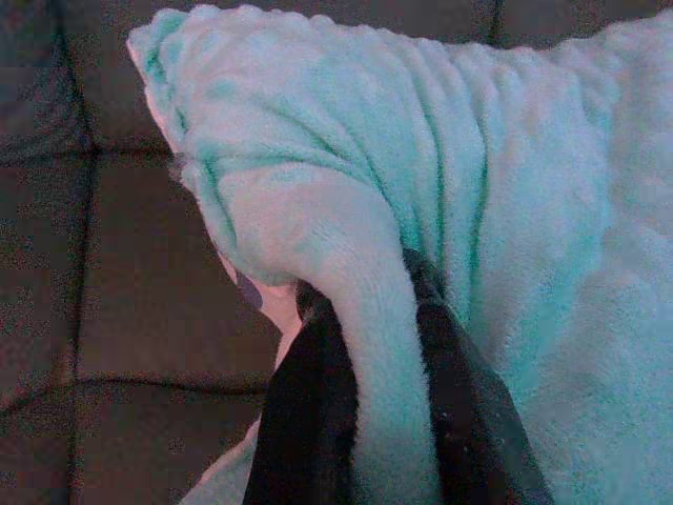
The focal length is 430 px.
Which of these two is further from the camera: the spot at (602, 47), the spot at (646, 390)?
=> spot at (602, 47)
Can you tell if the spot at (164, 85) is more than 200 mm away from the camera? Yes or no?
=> No
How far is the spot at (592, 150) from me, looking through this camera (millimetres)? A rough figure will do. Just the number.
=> 119
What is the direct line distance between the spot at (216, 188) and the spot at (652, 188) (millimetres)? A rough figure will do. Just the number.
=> 113
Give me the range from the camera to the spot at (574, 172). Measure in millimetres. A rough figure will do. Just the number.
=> 111
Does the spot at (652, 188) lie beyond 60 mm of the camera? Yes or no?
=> Yes
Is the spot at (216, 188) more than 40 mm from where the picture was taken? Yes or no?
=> Yes
